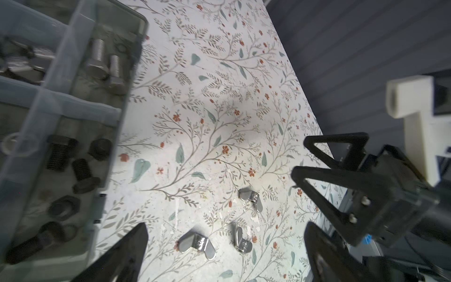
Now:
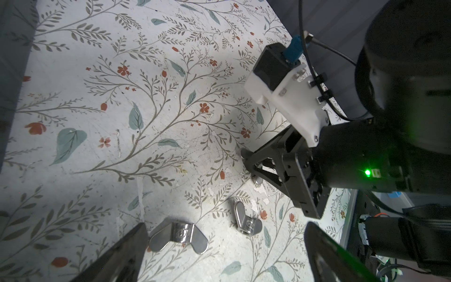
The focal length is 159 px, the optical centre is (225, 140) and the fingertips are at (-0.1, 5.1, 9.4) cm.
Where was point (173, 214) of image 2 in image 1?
[194, 228]
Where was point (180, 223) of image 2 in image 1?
[199, 235]
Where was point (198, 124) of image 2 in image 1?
[219, 162]
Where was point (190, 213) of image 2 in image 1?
[205, 229]
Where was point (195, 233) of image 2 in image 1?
[208, 244]
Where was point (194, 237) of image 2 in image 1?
[207, 247]
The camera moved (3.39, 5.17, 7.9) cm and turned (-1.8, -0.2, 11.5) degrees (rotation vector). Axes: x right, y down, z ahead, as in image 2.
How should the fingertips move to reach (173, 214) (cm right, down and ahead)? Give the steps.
In image 1: (194, 228)
Lens distortion: small
With the camera's turn undone = (194, 228) rotated by (1.8, 0.2, -11.5) degrees = (212, 226)
Shift in x = 212 - 173 = 39 px
Pixels from centre = 212 - 225 = -13 px
Depth = (focal length · move right - pixels from centre · move ahead) / shift = (159 · 3.39 - (-13) · 7.9) / 39 = (539.01 - (-102.7)) / 39 = 641.71 / 39 = 16.5 cm
Right of the camera ≈ -5.4 cm
Down from the camera ≈ 7.1 cm
Offset = (right, down, depth) - fingertips = (-5.4, 7.1, 16.5) - (-0.1, 5.1, 9.4) = (-5.3, 2.0, 7.1) cm
Between the fingers? no
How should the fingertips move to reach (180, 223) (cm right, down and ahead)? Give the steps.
In image 1: (199, 235)
Lens distortion: small
With the camera's turn undone = (199, 235) rotated by (1.8, 0.2, -11.5) degrees = (219, 231)
Shift in x = 219 - 180 = 39 px
Pixels from centre = 219 - 225 = -6 px
Depth = (focal length · move right - pixels from centre · move ahead) / shift = (159 · 3.39 - (-6) · 7.9) / 39 = (539.01 - (-47.4)) / 39 = 586.41 / 39 = 15.0 cm
Right of the camera ≈ -4.3 cm
Down from the camera ≈ 7.3 cm
Offset = (right, down, depth) - fingertips = (-4.3, 7.3, 15.0) - (-0.1, 5.1, 9.4) = (-4.2, 2.2, 5.6) cm
Between the fingers? no
